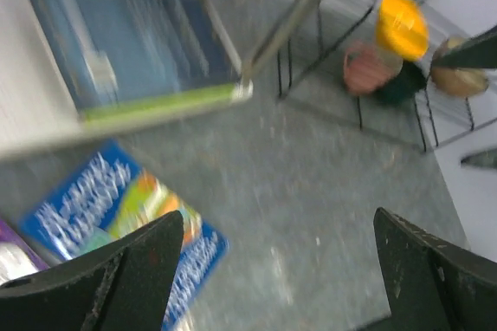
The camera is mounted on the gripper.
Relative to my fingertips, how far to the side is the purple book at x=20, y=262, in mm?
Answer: Left: 255 mm
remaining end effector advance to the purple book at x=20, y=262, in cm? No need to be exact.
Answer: Roughly 6 cm
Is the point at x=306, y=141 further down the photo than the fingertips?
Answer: No
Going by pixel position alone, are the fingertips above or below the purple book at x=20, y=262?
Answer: Above
